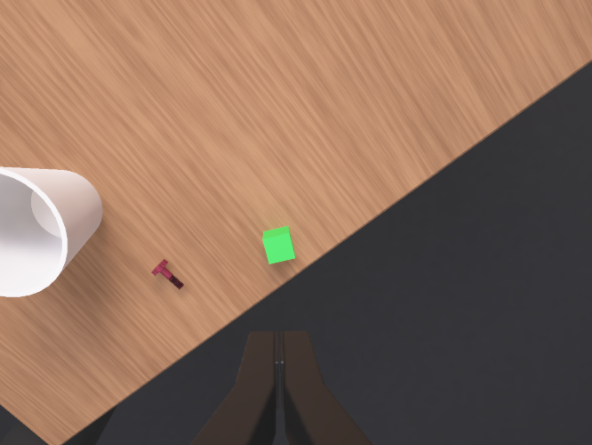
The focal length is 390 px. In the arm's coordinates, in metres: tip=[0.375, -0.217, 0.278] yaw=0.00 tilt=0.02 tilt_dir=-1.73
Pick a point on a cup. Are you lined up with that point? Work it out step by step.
Cup: at (19, 226)
Where the gripper would land: (277, 213)
Offset right in the image ≈ -0.185 m
Offset up in the image ≈ -0.002 m
Image right, in the arm's axes = (cos(yaw), sin(yaw)) = (cos(0.00), sin(0.00)) = (1.000, 0.000)
Image up, in the arm's axes = (-sin(yaw), cos(yaw)) = (0.000, 1.000)
Move = offset right × image right + offset up × image up = -0.185 × (1.000, 0.000) + (-0.002) × (0.000, 1.000) = (-0.185, -0.002) m
New position = tip + move = (0.375, -0.217) + (-0.185, -0.002) = (0.190, -0.219) m
Distance to move = √((-0.185)² + (-0.002)²) = 0.185 m
Lined up (within 0.02 m)? 0.185 ≥ 0.02, so no
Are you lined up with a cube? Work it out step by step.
Cube: at (278, 245)
Where the gripper would land: (277, 213)
Offset right in the image ≈ 0.001 m
Offset up in the image ≈ -0.019 m
Image right, in the arm's axes = (cos(yaw), sin(yaw)) = (cos(0.00), sin(0.00)) = (1.000, 0.000)
Image up, in the arm's axes = (-sin(yaw), cos(yaw)) = (0.000, 1.000)
Move = offset right × image right + offset up × image up = 0.001 × (1.000, 0.000) + (-0.019) × (0.000, 1.000) = (0.001, -0.019) m
New position = tip + move = (0.375, -0.217) + (0.001, -0.019) = (0.376, -0.236) m
Distance to move = √(0.001² + (-0.019)²) = 0.019 m
Lined up (within 0.02 m)? 0.019 < 0.02, so yes
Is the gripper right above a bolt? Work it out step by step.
Bolt: at (167, 274)
Where the gripper would land: (277, 213)
Offset right in the image ≈ -0.085 m
Offset up in the image ≈ -0.045 m
Image right, in the arm's axes = (cos(yaw), sin(yaw)) = (cos(0.00), sin(0.00)) = (1.000, 0.000)
Image up, in the arm's axes = (-sin(yaw), cos(yaw)) = (0.000, 1.000)
Move = offset right × image right + offset up × image up = -0.085 × (1.000, 0.000) + (-0.045) × (0.000, 1.000) = (-0.085, -0.045) m
New position = tip + move = (0.375, -0.217) + (-0.085, -0.045) = (0.290, -0.262) m
Distance to move = √((-0.085)² + (-0.045)²) = 0.096 m
Lined up (within 0.02 m)? 0.096 ≥ 0.02, so no
